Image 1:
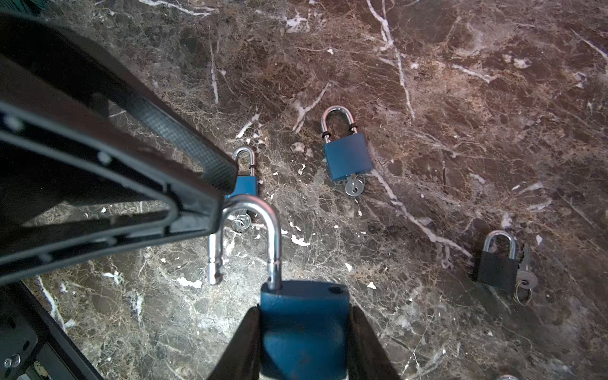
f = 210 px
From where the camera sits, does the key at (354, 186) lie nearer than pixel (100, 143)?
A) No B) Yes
A)

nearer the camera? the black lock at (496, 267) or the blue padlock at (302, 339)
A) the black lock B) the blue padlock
B)

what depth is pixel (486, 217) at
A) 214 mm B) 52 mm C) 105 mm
A)

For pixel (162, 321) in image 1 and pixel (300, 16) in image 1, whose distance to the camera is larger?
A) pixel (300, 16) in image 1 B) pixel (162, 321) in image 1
A)

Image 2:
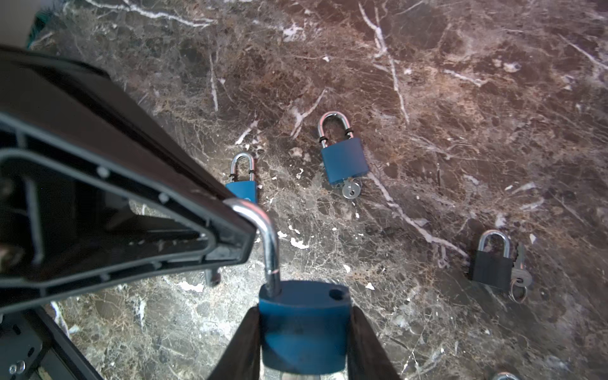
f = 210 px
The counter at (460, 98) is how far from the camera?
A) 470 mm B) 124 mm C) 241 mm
C)

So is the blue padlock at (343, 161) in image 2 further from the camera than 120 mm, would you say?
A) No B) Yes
B)

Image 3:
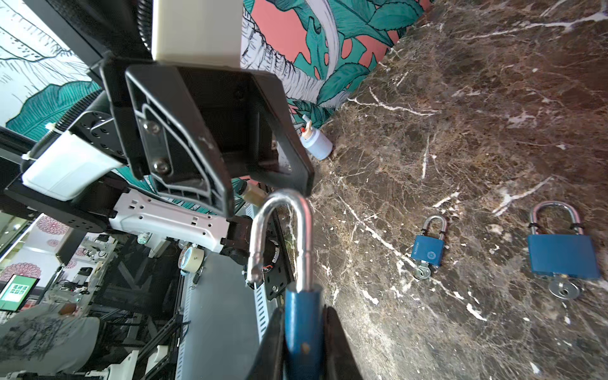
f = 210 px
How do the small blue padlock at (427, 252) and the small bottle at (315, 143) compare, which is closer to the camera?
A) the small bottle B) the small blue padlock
B)

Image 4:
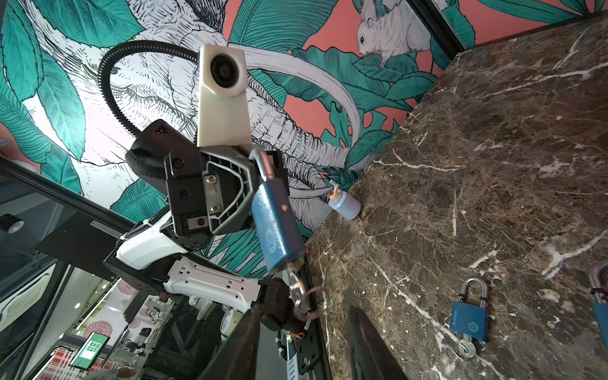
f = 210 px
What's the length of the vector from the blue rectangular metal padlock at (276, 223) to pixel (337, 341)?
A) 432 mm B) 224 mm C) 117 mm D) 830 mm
A)

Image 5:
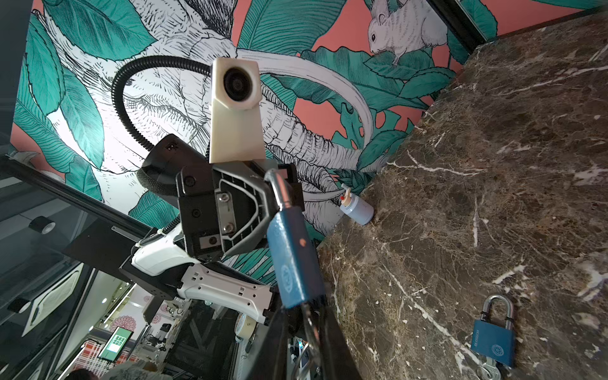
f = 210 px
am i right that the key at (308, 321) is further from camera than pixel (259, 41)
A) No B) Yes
A)

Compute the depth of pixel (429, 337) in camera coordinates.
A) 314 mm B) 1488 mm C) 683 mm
A)

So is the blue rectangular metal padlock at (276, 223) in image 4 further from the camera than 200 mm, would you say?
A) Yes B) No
B)

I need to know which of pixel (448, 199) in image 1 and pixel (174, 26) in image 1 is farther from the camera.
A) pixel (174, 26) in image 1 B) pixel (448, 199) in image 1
A)

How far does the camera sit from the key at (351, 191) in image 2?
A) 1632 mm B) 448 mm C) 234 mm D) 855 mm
C)

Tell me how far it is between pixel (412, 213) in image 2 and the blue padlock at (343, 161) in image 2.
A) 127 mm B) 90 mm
B)

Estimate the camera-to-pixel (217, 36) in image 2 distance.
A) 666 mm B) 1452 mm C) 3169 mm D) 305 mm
D)

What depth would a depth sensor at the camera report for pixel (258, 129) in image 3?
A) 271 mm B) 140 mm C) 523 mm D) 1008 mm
B)

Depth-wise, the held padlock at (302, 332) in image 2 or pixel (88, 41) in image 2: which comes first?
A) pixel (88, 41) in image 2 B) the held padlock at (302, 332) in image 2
B)

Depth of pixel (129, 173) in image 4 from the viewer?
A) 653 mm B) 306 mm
A)

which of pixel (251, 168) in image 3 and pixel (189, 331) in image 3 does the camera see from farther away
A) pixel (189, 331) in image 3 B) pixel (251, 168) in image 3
A)

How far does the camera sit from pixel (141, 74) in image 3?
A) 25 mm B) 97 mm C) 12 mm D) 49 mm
B)

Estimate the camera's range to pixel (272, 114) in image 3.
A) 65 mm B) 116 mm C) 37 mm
B)

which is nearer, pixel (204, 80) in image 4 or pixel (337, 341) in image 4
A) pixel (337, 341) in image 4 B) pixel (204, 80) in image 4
B)

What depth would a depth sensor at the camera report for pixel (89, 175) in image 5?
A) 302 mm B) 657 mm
B)

